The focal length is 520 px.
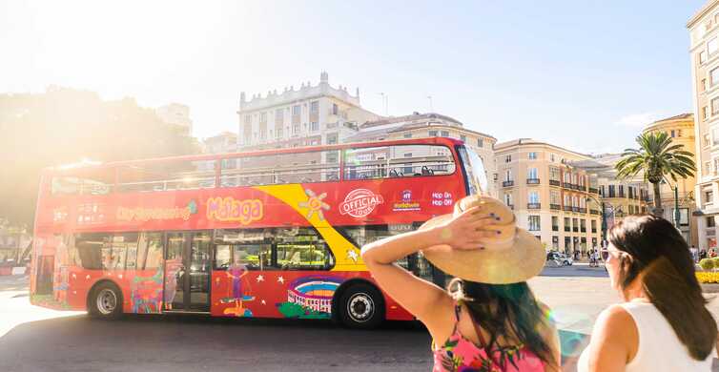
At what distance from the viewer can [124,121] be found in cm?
3259

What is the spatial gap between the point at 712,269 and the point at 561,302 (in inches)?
351

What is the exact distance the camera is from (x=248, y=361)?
7.66m

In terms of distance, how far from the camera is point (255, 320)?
1235 cm

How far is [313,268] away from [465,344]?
28.9ft

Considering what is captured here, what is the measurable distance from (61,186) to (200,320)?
4950mm

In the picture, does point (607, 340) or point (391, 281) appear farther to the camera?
point (391, 281)

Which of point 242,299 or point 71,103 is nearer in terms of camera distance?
point 242,299

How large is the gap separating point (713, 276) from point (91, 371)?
1968 centimetres

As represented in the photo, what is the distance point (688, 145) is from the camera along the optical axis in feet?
200

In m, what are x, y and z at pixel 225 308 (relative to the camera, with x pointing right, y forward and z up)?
(-2.89, 11.28, -2.64)

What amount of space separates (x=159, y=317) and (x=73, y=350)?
4.62 meters

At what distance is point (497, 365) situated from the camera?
202 centimetres

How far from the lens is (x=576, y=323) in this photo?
36.2 feet

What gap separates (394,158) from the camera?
10492 mm

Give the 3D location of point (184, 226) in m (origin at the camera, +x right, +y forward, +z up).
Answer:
(-3.95, 11.81, -0.92)

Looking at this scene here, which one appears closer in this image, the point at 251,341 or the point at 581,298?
the point at 251,341

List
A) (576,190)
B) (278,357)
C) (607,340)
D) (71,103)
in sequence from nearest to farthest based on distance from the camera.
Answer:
(607,340)
(278,357)
(71,103)
(576,190)

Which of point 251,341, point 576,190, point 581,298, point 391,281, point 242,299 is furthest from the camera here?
point 576,190

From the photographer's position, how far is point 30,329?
1110cm

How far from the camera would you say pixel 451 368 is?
2.05 metres

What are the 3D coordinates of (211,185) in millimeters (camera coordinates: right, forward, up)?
(-3329, 11742, 11)

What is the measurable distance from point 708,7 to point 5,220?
185ft
